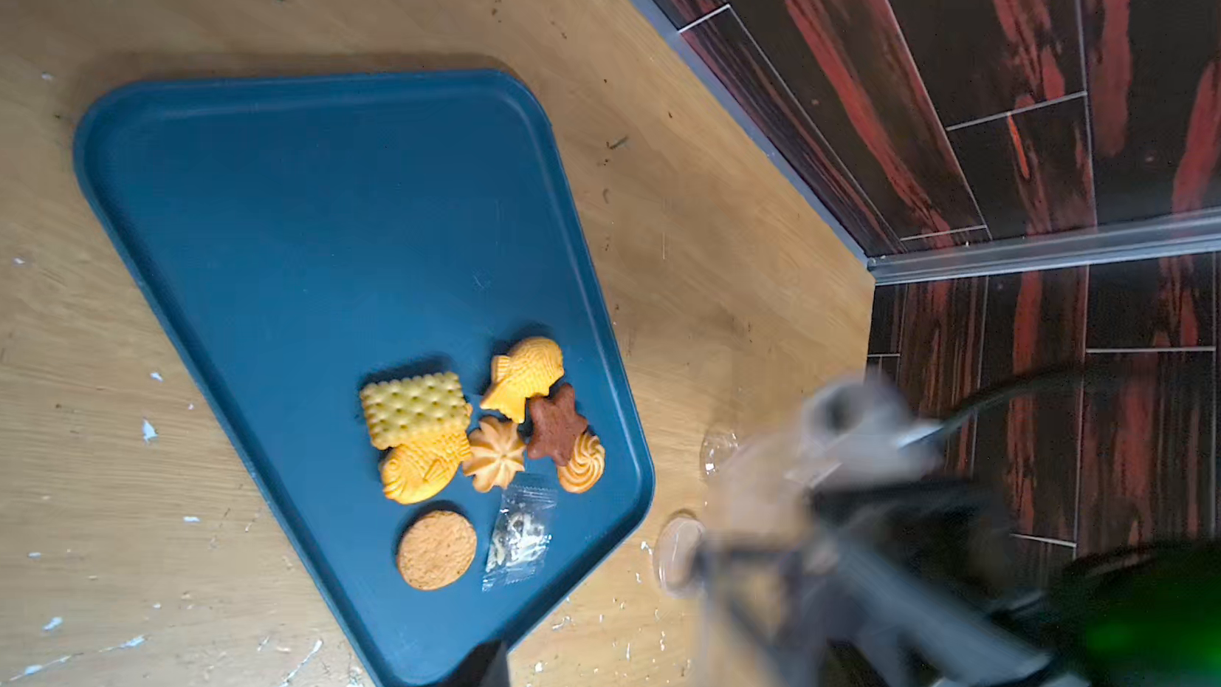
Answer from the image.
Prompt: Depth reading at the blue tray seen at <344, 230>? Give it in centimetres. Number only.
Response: 25.1

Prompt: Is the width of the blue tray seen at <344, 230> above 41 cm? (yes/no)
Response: No.

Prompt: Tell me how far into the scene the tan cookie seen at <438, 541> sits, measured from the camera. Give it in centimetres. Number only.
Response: 28.2

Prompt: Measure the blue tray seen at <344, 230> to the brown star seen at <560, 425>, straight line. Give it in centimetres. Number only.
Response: 15.8

